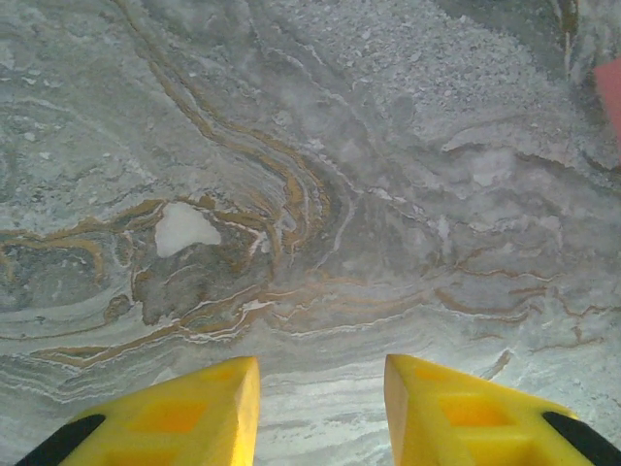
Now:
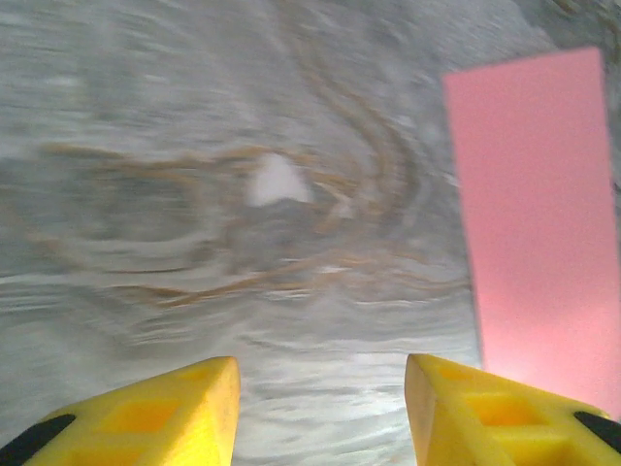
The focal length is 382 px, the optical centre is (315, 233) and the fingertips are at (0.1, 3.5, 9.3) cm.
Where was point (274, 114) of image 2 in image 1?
[169, 165]
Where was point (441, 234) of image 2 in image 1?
[378, 251]
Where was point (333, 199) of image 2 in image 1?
[245, 236]
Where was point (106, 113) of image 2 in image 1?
out of view
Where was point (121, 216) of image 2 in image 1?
[25, 288]
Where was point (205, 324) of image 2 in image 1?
[131, 375]
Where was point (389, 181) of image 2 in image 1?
[306, 207]
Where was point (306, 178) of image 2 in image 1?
[213, 220]
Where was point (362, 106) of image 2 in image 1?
[261, 138]
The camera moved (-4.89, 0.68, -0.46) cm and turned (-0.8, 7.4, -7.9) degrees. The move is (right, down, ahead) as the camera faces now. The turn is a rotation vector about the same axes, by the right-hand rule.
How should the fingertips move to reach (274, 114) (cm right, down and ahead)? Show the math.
In image 1: (169, 165)
Lens distortion: small
Corrected for the turn = (169, 165) rotated by (0.8, -7.4, 7.9) degrees = (121, 131)
Parallax in x = 121 − 274 = -153 px
Pixels from centre = 121 − 315 = -194 px
Depth = (focal length × move right − pixels from centre × move ahead) / parallax = (382 × (-4.89) − (-194) × (-0.46)) / (-153) = (-1867.98 − 89.24) / (-153) = -1957.22 / (-153) = 12.8 cm
Right of the camera = (x − centre x) × depth / focal length = (274 − 315) × 12.8 / 382 = -1.4 cm
Down from the camera = (y − centre y) × depth / focal length = (114 − 233) × 12.8 / 382 = -4.0 cm
Offset = (right, down, depth) − fingertips = (-1.4, -4.0, 12.8) − (0.1, 3.5, 9.3) = (-1.5, -7.5, 3.5) cm
Between the fingers? no
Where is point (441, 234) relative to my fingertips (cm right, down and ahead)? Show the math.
In image 1: (378, 251)
Lens distortion: small
Corrected for the turn = (378, 251) rotated by (0.8, -7.4, 7.9) degrees = (326, 250)
Parallax in x = 326 − 441 = -115 px
Pixels from centre = 326 − 315 = 11 px
Depth = (focal length × move right − pixels from centre × move ahead) / parallax = (382 × (-4.89) − 11 × (-0.46)) / (-115) = (-1867.98 − (-5.06)) / (-115) = -1862.92 / (-115) = 16.2 cm
Right of the camera = (x − centre x) × depth / focal length = (441 − 315) × 16.2 / 382 = 5.3 cm
Down from the camera = (y − centre y) × depth / focal length = (234 − 233) × 16.2 / 382 = 0.0 cm
Offset = (right, down, depth) − fingertips = (5.3, 0.0, 16.2) − (0.1, 3.5, 9.3) = (5.2, -3.5, 6.9) cm
Between the fingers? no
